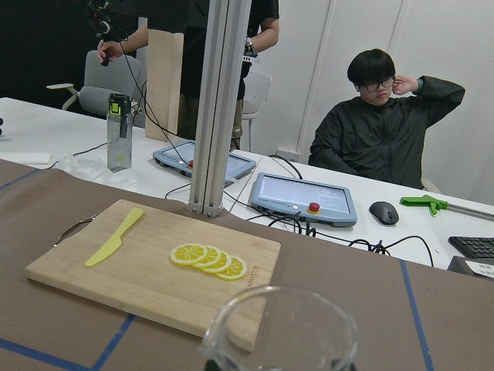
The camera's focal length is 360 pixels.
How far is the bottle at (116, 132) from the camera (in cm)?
97.5
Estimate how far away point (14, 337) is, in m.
0.42
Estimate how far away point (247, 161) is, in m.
1.25
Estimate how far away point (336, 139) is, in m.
1.74
